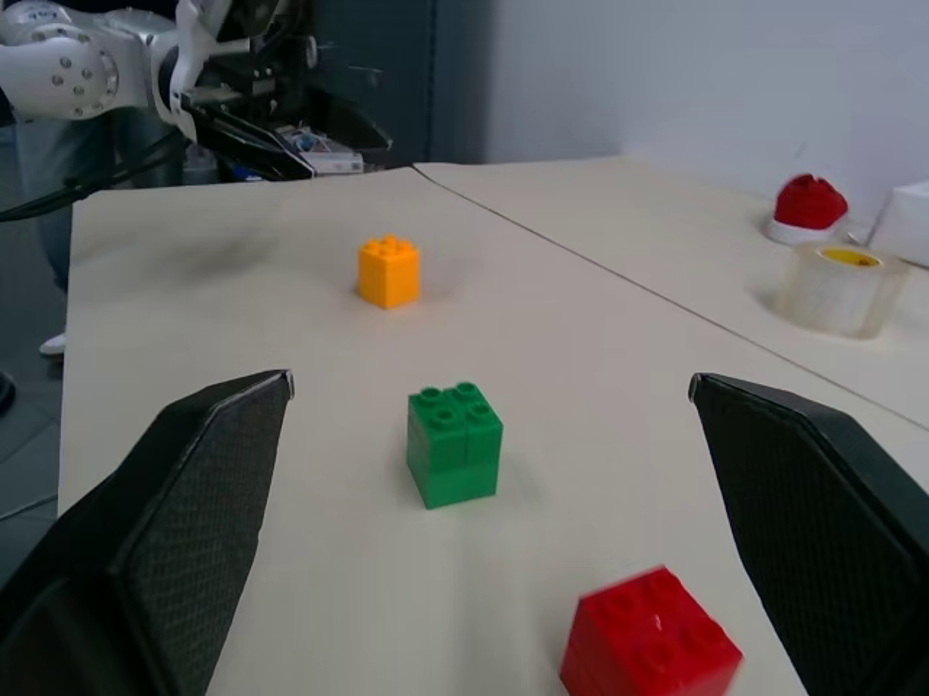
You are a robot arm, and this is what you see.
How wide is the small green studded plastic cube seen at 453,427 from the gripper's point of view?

1.5 inches, roughly.

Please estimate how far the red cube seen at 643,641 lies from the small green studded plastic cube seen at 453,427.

3.9 inches

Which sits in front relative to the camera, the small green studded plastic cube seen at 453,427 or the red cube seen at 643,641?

The red cube, by the look of it.

